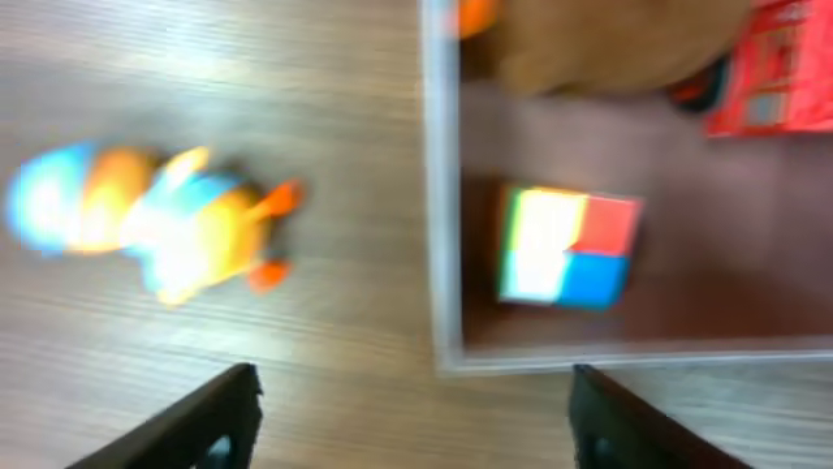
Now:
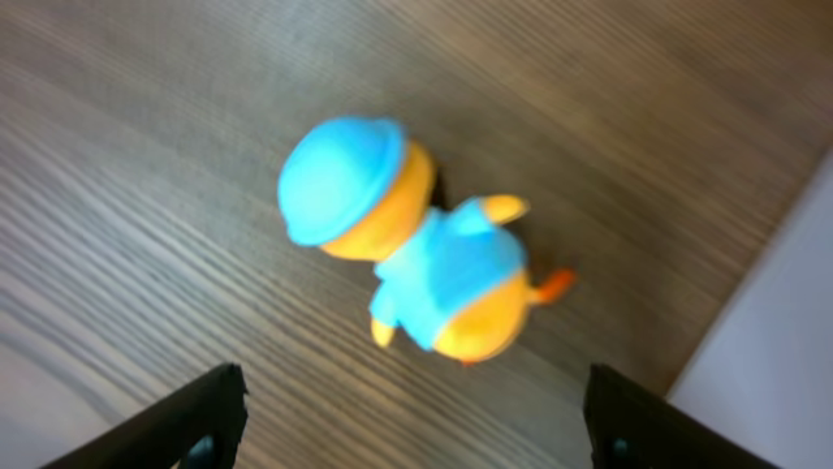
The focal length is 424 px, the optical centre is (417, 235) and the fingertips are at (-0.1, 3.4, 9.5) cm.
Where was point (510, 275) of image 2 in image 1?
[215, 198]
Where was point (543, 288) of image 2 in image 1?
[264, 202]
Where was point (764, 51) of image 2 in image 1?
out of view
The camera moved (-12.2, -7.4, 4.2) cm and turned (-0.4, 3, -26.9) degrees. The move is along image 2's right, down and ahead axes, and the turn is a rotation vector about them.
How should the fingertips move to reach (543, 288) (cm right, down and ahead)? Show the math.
Same point in image 1: (264, 202)
Lens distortion: small
Corrected for the turn = (264, 202) rotated by (0.4, -3, 26.9) degrees = (272, 126)
Disparity in x = 272 - 543 = -271 px
Pixels from centre = 272 - 417 = -145 px
Depth = (focal length * move right - pixels from centre * move ahead) / disparity = (424 * (-12.2) - (-145) * 4.2) / (-271) = (-5172.8 - (-609)) / (-271) = -4563.8 / (-271) = 16.8 cm
Right of the camera = (x - centre x) * depth / focal length = (543 - 417) * 16.8 / 424 = 5.0 cm
Down from the camera = (y - centre y) * depth / focal length = (288 - 235) * 16.8 / 424 = 2.1 cm
Offset = (right, down, depth) - fingertips = (5.0, 2.1, 16.8) - (-0.1, 3.4, 9.5) = (5.1, -1.3, 7.3) cm
Is that point where the fingertips would close? no
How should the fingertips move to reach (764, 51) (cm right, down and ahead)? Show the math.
Same point in image 1: out of view, so can't triangulate
Depth by eye: about 16.0 cm
Right of the camera: about 13.3 cm
Down from the camera: about -7.0 cm
Offset = (right, down, depth) - fingertips = (13.3, -7.0, 16.0) - (-0.1, 3.4, 9.5) = (13.4, -10.4, 6.5) cm
Is that point where the fingertips would close? no
